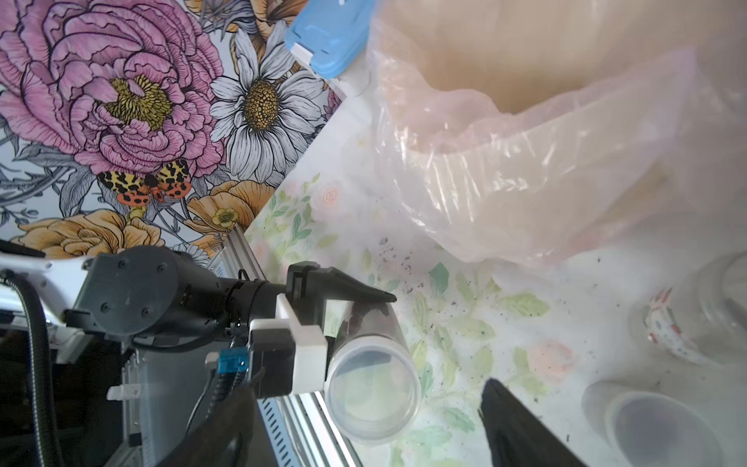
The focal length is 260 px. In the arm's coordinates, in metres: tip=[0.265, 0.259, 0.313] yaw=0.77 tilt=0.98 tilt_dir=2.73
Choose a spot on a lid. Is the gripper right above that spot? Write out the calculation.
Lid: pixel (372, 386)
Going straight down, the gripper lands at: (484, 375)
Gap right in the picture: about -0.032 m
Gap up in the picture: about -0.001 m
Picture right, in the arm's axes = (cos(yaw), sin(yaw)) = (cos(0.77), sin(0.77)) = (0.718, 0.696)
Picture up, in the arm's axes = (-sin(yaw), cos(yaw)) = (-0.696, 0.718)
Move = gap right * picture right + gap up * picture up = -0.032 * (0.718, 0.696) + (-0.001) * (-0.696, 0.718) = (-0.022, -0.023) m
New position = tip + move = (0.265, 0.259) + (-0.022, -0.023) = (0.243, 0.236) m
Length of the move = sqrt((-0.022)^2 + (-0.023)^2) = 0.032 m
Lined up (within 0.02 m)? 0.032 >= 0.02, so no
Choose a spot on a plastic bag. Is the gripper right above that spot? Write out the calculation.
Plastic bag: pixel (561, 122)
Going straight down, the gripper lands at: (484, 375)
Gap right in the picture: about 0.087 m
Gap up in the picture: about 0.113 m
Picture right, in the arm's axes = (cos(yaw), sin(yaw)) = (cos(0.77), sin(0.77)) = (0.718, 0.696)
Picture up, in the arm's axes = (-sin(yaw), cos(yaw)) = (-0.696, 0.718)
Move = gap right * picture right + gap up * picture up = 0.087 * (0.718, 0.696) + 0.113 * (-0.696, 0.718) = (-0.016, 0.142) m
New position = tip + move = (0.265, 0.259) + (-0.016, 0.142) = (0.249, 0.401) m
Length of the move = sqrt((-0.016)^2 + 0.142^2) = 0.143 m
Lined up (within 0.02 m)? 0.143 >= 0.02, so no
